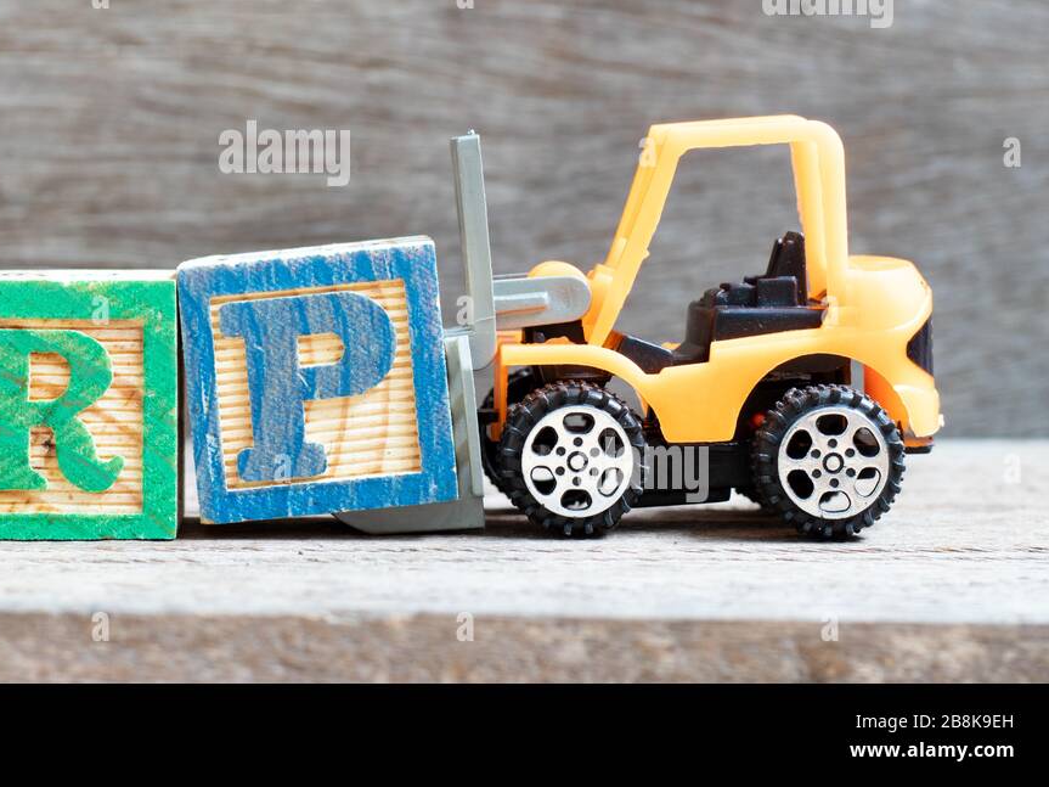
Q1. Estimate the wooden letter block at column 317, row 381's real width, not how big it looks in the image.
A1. About 3.0cm.

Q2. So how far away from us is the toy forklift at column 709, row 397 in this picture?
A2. The toy forklift at column 709, row 397 sits about 27.9cm away.

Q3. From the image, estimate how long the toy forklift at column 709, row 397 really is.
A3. I'd guess 7.3cm.

